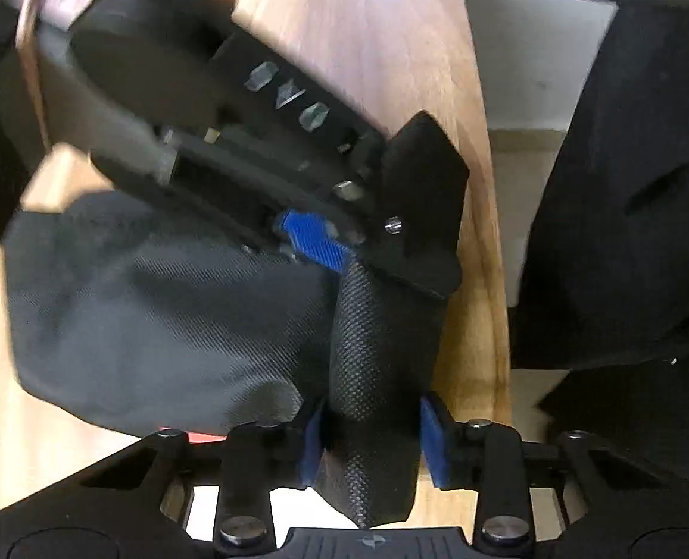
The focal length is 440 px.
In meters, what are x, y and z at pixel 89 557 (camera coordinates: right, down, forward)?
(-0.038, 0.039, 0.047)

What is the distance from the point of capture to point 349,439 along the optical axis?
0.424ft

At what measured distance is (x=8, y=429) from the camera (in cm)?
22.0

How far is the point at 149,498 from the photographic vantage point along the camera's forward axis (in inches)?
2.55

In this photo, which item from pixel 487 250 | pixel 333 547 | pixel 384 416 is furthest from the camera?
pixel 487 250

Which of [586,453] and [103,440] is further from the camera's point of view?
[103,440]

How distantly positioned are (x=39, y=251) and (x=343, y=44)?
0.24 meters

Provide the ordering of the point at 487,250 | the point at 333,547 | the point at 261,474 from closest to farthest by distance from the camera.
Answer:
the point at 333,547 < the point at 261,474 < the point at 487,250

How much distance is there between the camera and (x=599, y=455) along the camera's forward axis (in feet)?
0.26

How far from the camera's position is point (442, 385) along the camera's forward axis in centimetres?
18.4

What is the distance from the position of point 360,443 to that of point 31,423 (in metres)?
0.22

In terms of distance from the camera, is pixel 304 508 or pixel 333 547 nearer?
pixel 333 547

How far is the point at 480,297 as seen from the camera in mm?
193

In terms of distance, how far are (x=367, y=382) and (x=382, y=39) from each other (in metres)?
0.21

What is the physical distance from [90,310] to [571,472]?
23.7cm

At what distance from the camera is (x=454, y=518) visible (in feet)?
0.53

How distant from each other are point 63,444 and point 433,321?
0.22 m

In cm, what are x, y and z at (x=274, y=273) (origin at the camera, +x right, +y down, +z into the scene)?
(-3.0, -0.3, 19.0)

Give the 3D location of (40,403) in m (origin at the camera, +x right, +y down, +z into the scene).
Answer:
(-0.189, 0.073, 0.220)

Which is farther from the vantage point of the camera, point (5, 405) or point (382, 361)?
point (5, 405)

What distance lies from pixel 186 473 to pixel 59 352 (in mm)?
191

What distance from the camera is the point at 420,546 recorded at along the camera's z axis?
5.5cm

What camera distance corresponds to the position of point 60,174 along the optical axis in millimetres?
274
